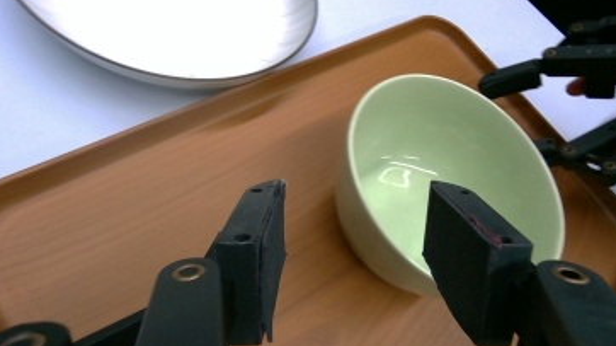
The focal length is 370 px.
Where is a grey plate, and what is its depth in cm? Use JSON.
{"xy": [191, 38], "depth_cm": 23.7}
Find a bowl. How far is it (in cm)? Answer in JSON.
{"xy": [429, 133], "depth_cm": 23.2}
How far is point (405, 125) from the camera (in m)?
0.226
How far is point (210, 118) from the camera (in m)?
0.217
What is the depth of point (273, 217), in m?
0.090
